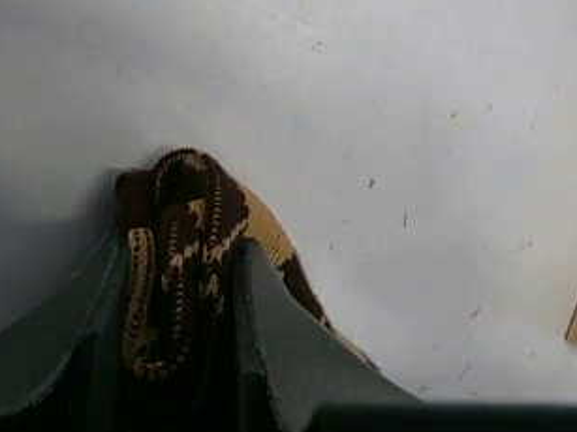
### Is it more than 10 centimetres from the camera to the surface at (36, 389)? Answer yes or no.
no

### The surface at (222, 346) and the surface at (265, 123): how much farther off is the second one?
By about 5.9 centimetres.

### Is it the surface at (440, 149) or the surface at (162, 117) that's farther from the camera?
I'd go with the surface at (440, 149).

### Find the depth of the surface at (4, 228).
The camera is 14.1 centimetres from the surface at (4, 228).

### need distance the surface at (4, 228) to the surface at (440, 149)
They're about 15.1 centimetres apart.

